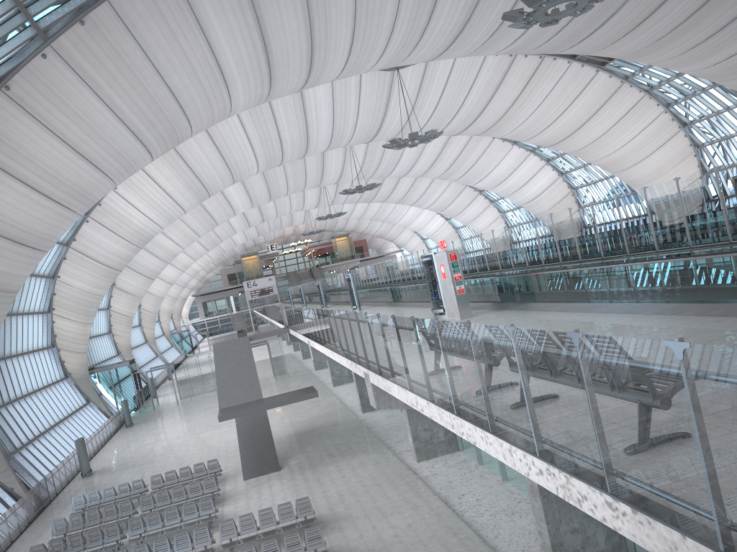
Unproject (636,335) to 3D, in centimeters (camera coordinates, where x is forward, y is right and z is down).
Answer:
(917, 385, 85)

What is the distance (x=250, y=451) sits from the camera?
26.0m

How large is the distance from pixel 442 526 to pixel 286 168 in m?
48.3

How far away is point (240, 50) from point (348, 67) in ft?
23.2

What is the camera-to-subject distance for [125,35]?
72.0 ft

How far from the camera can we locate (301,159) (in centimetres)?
6025

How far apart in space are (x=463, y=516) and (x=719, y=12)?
1101 inches

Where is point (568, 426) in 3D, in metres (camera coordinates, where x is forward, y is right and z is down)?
(4.39, 1.37, 1.04)

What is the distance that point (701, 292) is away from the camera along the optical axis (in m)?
9.61

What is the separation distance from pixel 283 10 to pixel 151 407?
3395 centimetres

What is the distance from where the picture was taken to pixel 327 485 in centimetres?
2147

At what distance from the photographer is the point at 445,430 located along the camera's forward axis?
22322 mm

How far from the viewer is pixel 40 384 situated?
3727 centimetres

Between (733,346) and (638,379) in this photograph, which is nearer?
(638,379)

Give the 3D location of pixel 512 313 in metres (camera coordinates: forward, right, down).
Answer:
(15.41, 3.47, 0.91)

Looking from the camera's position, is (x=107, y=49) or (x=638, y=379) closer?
(x=638, y=379)

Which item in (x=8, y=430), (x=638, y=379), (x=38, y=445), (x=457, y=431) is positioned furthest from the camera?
(x=38, y=445)

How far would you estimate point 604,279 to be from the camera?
12.1 m

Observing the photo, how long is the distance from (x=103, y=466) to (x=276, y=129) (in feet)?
76.2

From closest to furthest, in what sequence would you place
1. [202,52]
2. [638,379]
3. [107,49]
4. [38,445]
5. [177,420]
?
[638,379], [107,49], [202,52], [38,445], [177,420]

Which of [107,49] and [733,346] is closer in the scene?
[733,346]

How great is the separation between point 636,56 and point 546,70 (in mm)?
8751

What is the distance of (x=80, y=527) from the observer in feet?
69.7
